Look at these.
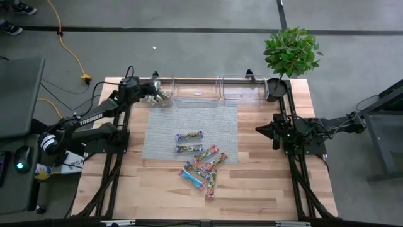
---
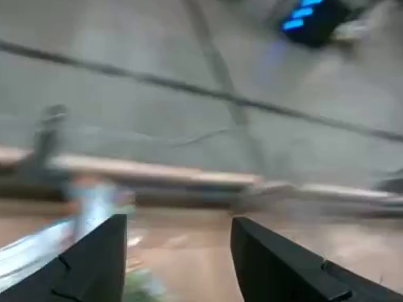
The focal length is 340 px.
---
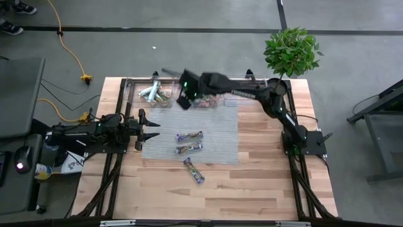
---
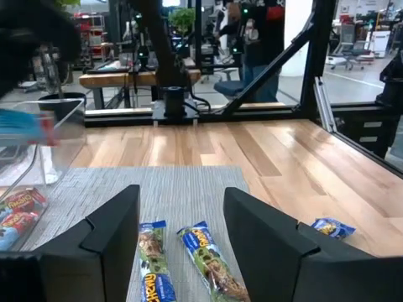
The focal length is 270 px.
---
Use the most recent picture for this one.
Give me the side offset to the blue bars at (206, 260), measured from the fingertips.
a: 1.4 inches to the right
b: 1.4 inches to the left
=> a
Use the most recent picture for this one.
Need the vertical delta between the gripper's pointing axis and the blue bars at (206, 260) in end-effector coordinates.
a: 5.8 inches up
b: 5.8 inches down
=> b
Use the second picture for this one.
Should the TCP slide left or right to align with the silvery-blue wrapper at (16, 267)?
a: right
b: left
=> b
